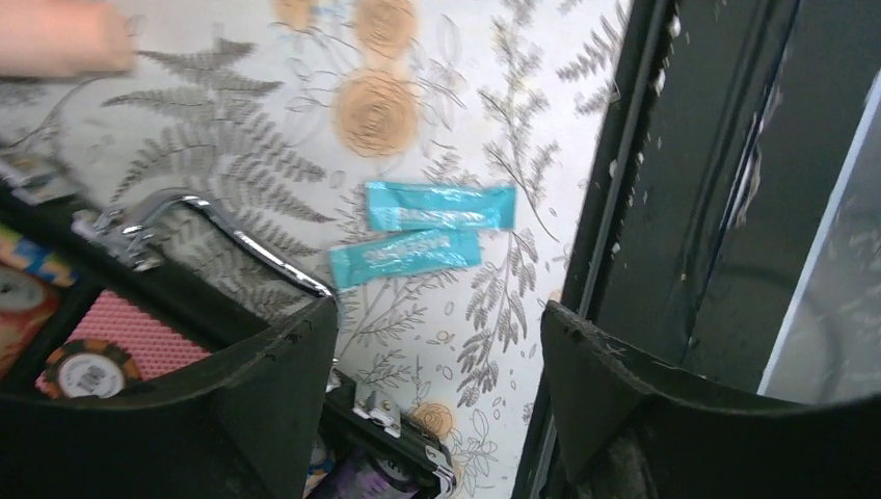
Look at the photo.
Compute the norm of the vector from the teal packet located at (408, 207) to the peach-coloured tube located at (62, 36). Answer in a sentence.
The real-world distance between the teal packet located at (408, 207) and the peach-coloured tube located at (62, 36) is approximately 15.0 cm.
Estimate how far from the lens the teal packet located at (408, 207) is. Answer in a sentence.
From where the picture was taken, the teal packet located at (408, 207) is about 22.4 cm away.
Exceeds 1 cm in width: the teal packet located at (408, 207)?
yes
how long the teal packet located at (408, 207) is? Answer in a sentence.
The longest measurement of the teal packet located at (408, 207) is around 7.4 cm.
